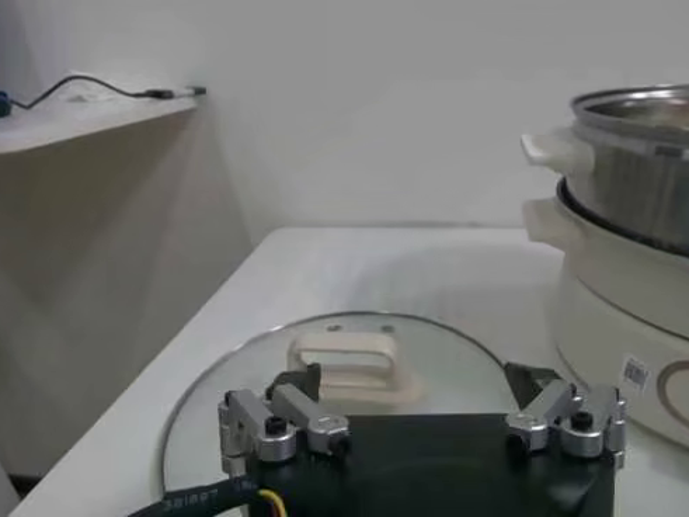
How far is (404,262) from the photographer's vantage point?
630 mm

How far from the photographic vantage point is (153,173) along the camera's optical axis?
826mm

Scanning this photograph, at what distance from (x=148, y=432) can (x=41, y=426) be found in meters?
1.038

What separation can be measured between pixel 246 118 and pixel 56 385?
0.813 meters

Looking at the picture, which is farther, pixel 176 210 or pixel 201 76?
pixel 176 210

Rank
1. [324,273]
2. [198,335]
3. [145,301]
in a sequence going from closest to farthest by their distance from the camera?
[198,335] → [324,273] → [145,301]

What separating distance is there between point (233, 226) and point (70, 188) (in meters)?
0.308

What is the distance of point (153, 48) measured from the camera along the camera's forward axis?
2.413 feet

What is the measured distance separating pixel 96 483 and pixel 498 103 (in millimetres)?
630

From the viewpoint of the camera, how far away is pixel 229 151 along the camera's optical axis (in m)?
0.777

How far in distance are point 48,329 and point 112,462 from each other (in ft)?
2.715

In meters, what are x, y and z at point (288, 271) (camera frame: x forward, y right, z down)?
(0.639, -0.075, 0.018)

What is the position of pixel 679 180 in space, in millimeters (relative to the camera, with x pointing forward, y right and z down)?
(246, 191, -44)

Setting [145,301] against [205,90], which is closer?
[205,90]

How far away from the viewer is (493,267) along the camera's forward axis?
59.3 centimetres

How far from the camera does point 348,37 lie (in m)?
0.661

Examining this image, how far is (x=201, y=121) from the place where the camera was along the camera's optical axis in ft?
2.516

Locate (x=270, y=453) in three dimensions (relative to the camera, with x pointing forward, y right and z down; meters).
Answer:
(0.156, -0.025, 0.065)

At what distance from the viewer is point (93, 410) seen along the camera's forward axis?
1.131m

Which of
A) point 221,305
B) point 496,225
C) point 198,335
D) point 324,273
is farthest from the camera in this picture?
point 496,225

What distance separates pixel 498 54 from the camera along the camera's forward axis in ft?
2.036

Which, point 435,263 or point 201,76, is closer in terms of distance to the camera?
point 435,263

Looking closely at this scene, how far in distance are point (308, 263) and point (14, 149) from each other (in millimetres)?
341
